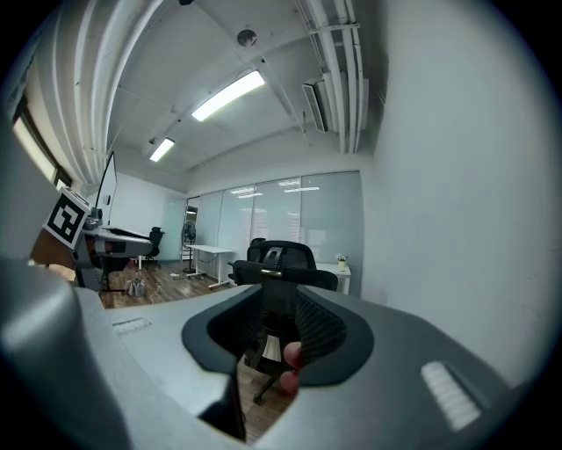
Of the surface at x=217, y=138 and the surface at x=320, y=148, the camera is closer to the surface at x=320, y=148.
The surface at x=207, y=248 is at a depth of 2.8 m.
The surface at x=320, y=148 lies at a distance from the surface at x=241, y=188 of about 2.0 m.
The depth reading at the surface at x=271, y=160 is 2.8 m.
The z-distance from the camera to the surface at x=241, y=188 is 3.1 m.
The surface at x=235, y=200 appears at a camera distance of 3.1 m.
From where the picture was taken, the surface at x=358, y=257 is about 1.9 m away.
